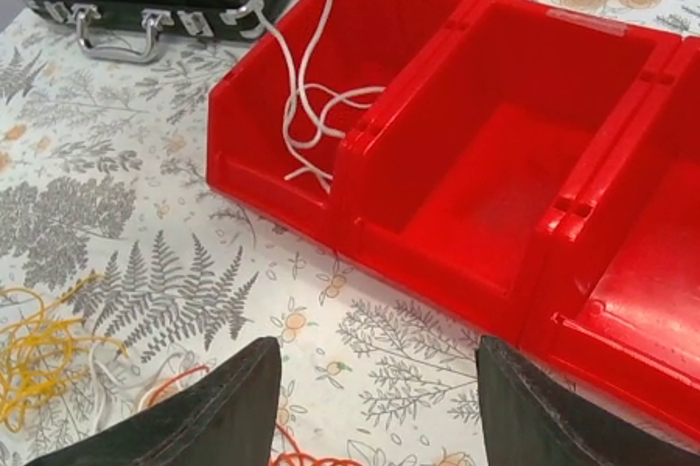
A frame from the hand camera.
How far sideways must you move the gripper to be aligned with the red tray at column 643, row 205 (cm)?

15.1 cm right.

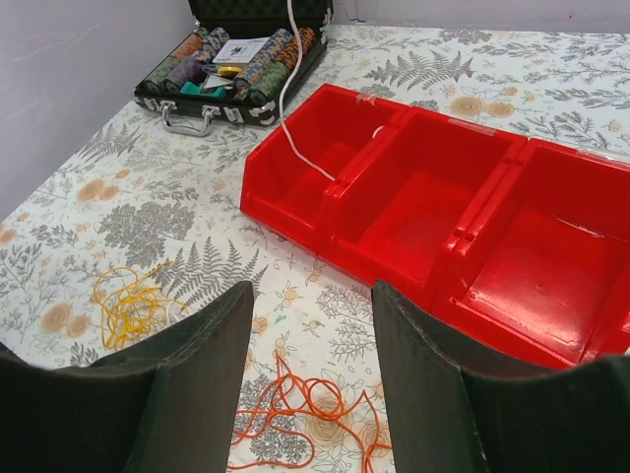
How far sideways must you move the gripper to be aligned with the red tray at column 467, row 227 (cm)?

12.1 cm right.

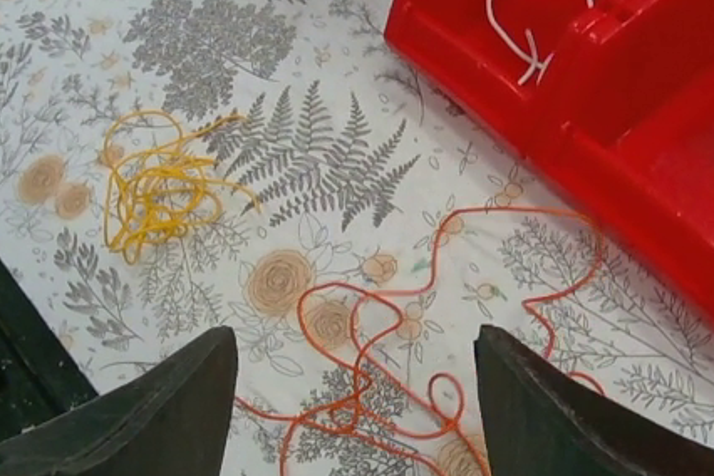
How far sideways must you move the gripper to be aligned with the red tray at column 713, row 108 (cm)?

17.7 cm right.

